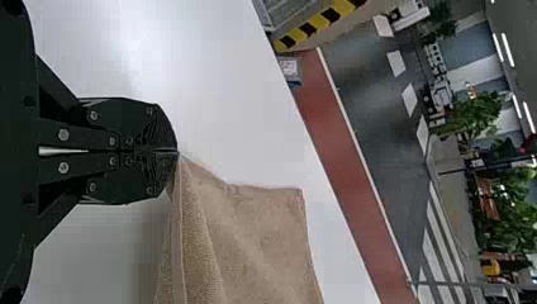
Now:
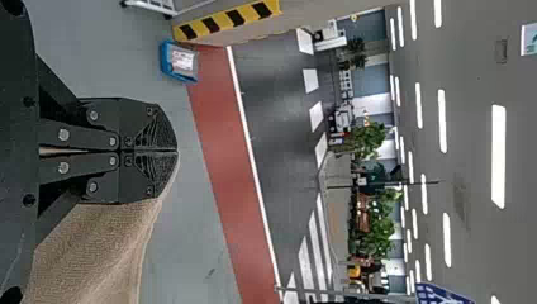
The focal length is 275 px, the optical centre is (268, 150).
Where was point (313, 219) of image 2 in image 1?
[430, 210]
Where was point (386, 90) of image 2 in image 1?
[491, 52]
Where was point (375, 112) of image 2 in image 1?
[480, 80]
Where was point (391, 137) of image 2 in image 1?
[511, 105]
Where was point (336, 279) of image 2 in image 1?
[470, 275]
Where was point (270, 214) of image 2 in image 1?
[387, 206]
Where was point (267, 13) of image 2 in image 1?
[362, 1]
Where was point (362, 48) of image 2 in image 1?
[448, 14]
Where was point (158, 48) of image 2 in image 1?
hidden
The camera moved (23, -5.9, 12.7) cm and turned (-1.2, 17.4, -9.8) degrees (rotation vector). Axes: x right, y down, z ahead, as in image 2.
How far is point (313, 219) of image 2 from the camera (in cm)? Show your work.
In image 1: (430, 210)
Lens distortion: small
Corrected for the turn = (430, 210) rotated by (1.2, -17.4, 9.8) degrees = (322, 215)
Parallax in x = 322 - 313 = 9 px, too small to triangulate
Depth ≈ 558.8 cm
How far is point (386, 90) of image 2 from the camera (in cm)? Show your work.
In image 1: (491, 52)
Lens distortion: small
Corrected for the turn = (491, 52) rotated by (1.2, -17.4, 9.8) degrees = (389, 89)
Parallax in x = 389 - 386 = 3 px, too small to triangulate
Depth ≈ 1308.2 cm
